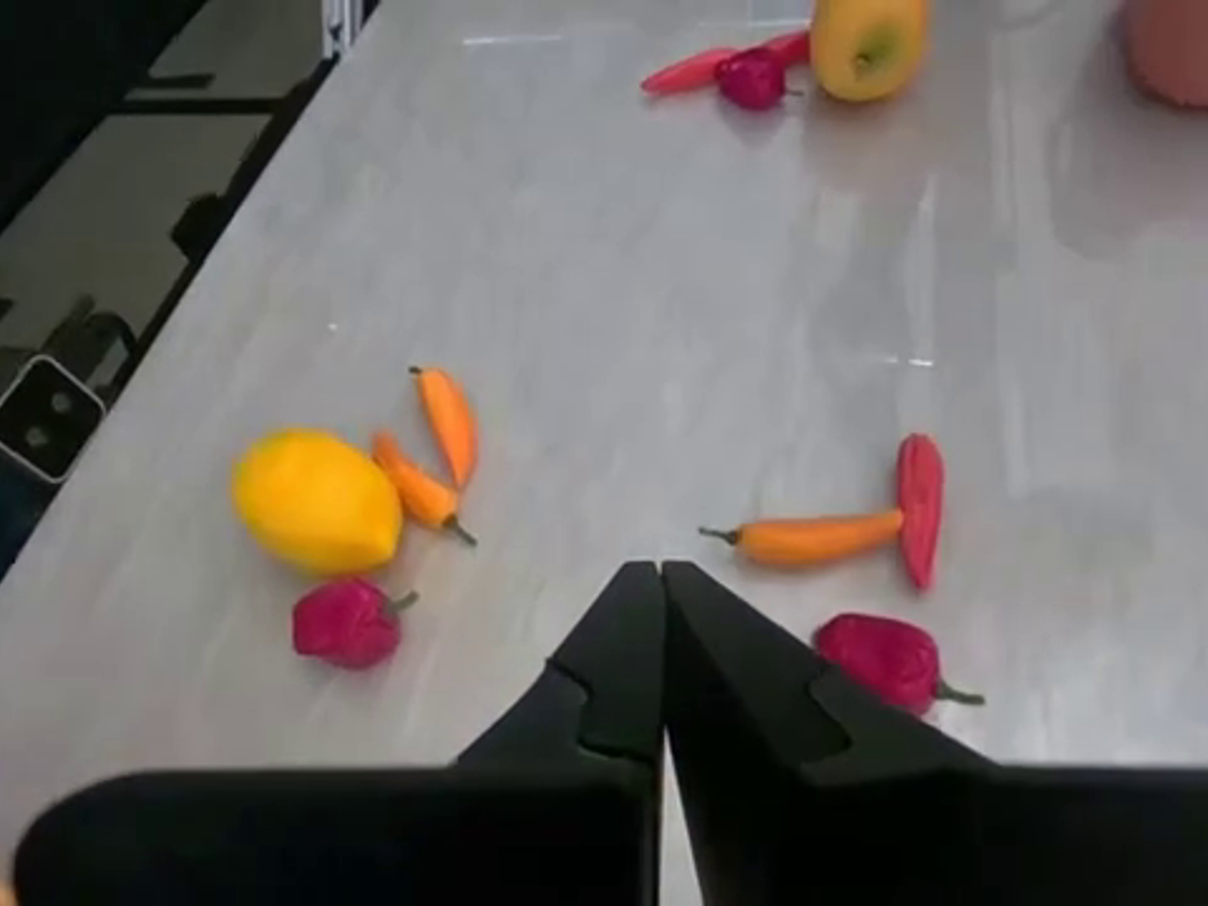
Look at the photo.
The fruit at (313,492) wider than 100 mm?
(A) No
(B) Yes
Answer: (A)
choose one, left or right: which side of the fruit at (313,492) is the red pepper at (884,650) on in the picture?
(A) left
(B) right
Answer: (B)
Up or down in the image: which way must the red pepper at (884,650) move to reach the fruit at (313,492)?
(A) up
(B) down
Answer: (A)
